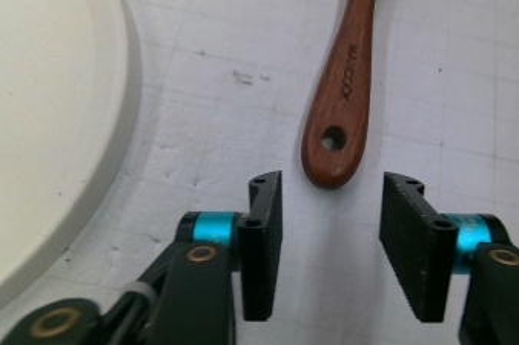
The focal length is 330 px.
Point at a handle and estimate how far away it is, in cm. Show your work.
Pixel: (338, 115)
Opposite edges: (319, 89), (369, 97)
Size in pixels = √((369 - 319)² + (97 - 89)²) = 51 px
True size ≈ 2.0 cm
Distance from the camera = focal length × true size / size in pixels = 330 × 2.0 / 51 = 12.9 cm
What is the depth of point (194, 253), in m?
0.067
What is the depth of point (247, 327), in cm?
11.6
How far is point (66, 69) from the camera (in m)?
0.123
